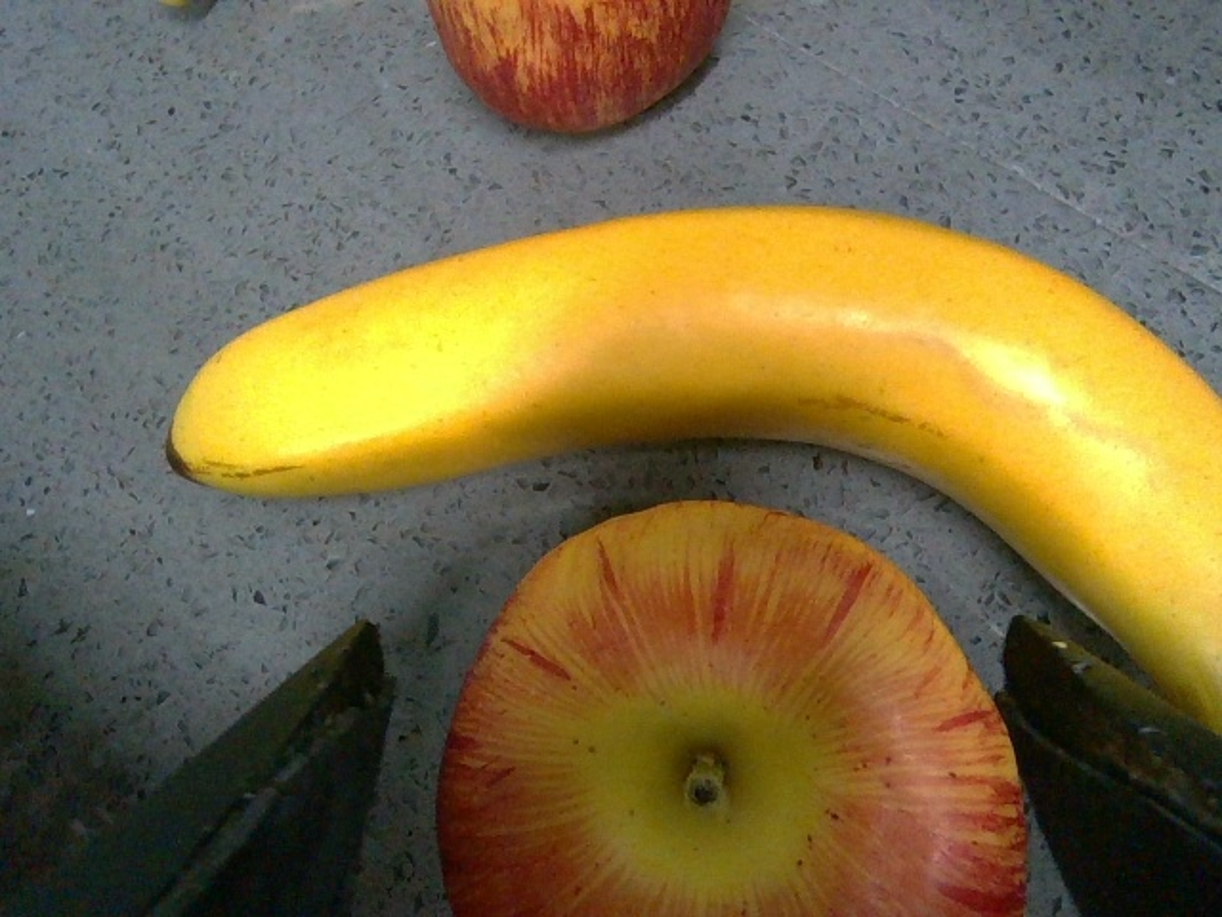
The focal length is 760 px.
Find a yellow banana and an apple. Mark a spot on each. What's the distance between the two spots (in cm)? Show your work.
Yellow banana: pixel (909, 344), depth ≈ 11.5 cm
Apple: pixel (722, 717), depth ≈ 7.9 cm
Difference in the image plane ≈ 5.6 cm
Depth difference = 11.5 − 7.9 = 3.6 cm
Distance = √(difference in the image plane² + depth difference²) = √(5.6² + 3.6²) = 6.7 cm
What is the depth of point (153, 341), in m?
0.175
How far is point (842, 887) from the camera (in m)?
0.072
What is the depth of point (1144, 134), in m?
0.164
